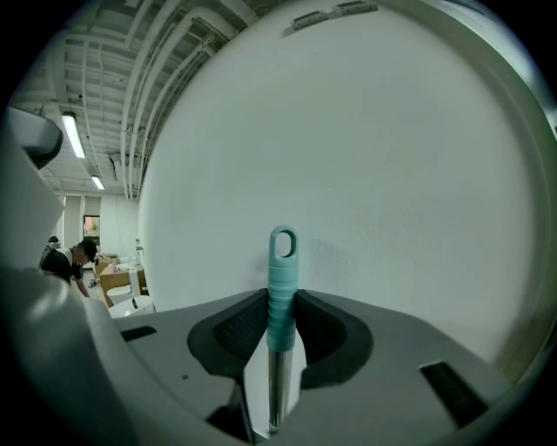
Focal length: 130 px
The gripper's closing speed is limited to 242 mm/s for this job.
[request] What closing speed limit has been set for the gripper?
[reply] The gripper's closing speed is limited to 242 mm/s.
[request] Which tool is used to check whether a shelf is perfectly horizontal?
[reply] A spirit level
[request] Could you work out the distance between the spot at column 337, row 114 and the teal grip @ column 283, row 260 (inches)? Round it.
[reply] 6
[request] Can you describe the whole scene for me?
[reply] A gripper with dark fingers holds an upright tool that has a teal handle with a loop at the top and a shiny metal lower part. A large, plain pale surface fills most of the background. At the left, a person in dark clothing leans over near some boxes in a room with exposed ceiling pipes and lights.
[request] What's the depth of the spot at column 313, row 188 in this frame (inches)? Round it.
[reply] 4
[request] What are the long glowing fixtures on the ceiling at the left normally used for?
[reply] Lighting the room
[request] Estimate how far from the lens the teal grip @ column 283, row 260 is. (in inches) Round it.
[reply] 4
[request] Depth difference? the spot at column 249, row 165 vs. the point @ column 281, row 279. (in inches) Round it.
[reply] 2
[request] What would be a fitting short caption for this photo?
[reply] Gripper holding a teal-handled tool
